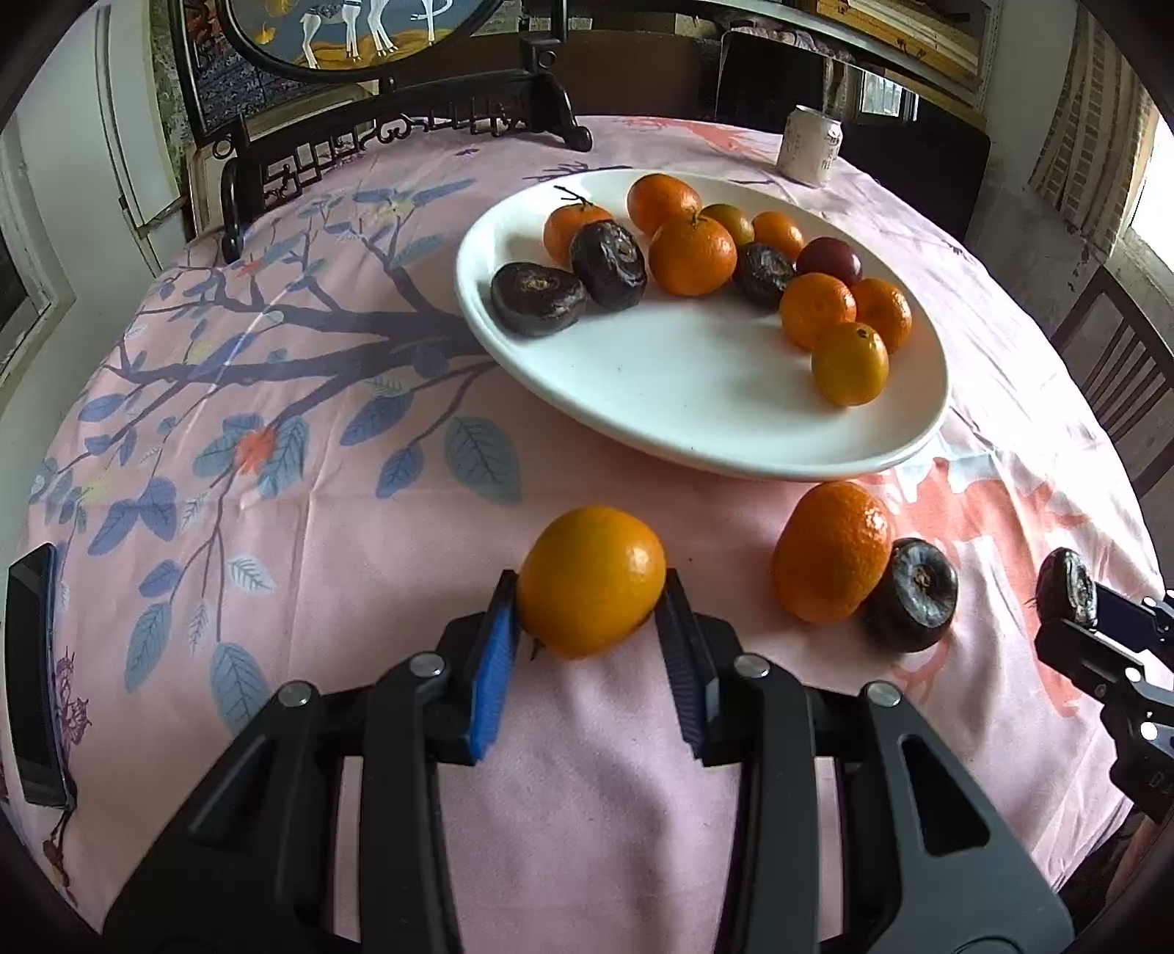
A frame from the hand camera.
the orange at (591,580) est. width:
3cm
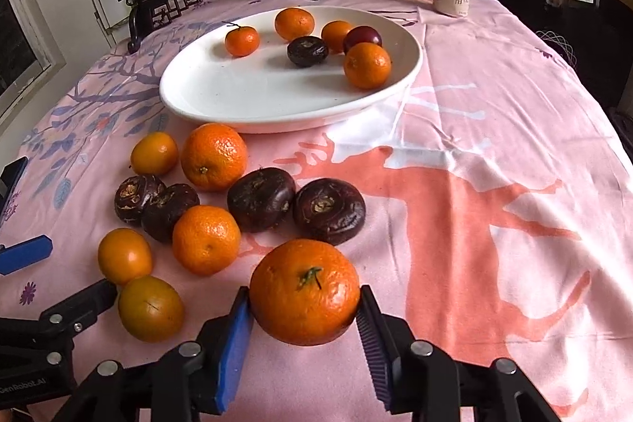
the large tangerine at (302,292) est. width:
4cm
